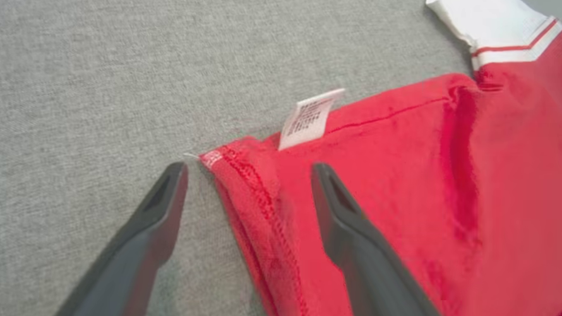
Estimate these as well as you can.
closer to viewer the surface at 561,241 vs the surface at 310,56: the surface at 310,56
the surface at 149,24 z-depth: 6 in
the surface at 382,60 distance to camera: 8 in
the surface at 22,94 depth value: 5 in
the surface at 283,0 depth estimate: 8 in
